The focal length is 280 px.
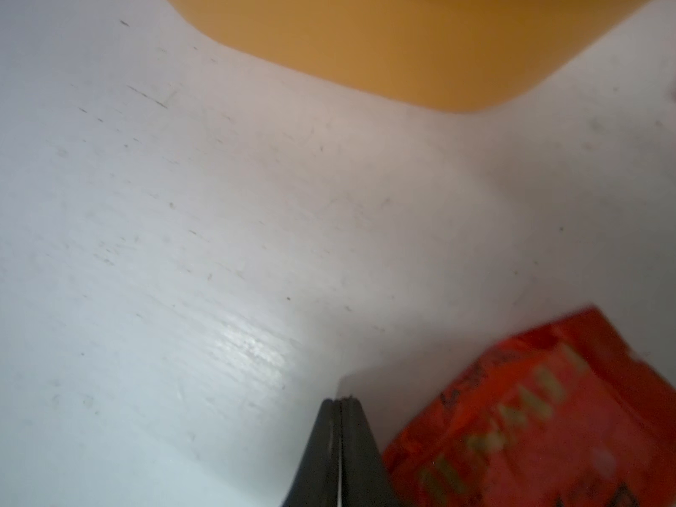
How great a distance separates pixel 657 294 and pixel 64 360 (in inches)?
8.05

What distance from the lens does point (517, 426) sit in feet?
0.300

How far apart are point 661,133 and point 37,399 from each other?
232mm

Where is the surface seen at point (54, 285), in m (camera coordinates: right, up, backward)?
(-0.103, -0.011, -0.103)

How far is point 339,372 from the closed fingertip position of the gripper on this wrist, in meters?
0.012

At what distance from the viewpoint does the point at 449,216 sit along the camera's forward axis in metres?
0.096

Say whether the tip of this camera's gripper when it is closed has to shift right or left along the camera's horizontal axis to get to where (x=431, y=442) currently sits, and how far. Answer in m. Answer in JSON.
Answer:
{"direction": "right", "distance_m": 0.031}

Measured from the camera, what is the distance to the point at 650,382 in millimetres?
91

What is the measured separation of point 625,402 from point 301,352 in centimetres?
10.5

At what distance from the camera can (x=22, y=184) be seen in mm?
103

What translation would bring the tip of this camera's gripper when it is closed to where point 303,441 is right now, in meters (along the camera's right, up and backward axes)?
(-0.013, -0.012, -0.006)

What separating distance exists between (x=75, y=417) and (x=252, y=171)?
105 mm

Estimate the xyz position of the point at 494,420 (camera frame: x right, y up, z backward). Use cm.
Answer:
(5.0, -5.0, -9.2)

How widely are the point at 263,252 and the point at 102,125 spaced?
0.072 metres

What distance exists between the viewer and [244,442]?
102 millimetres

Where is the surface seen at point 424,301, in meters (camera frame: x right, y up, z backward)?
(0.029, -0.015, -0.097)

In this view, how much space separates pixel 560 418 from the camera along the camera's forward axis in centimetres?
9.1

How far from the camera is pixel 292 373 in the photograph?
0.330ft

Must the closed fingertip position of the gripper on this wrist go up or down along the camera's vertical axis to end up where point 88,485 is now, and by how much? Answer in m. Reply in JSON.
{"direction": "down", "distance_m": 0.029}

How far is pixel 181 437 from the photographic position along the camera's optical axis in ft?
0.335

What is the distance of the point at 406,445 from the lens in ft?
0.320

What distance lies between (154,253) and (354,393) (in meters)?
0.084
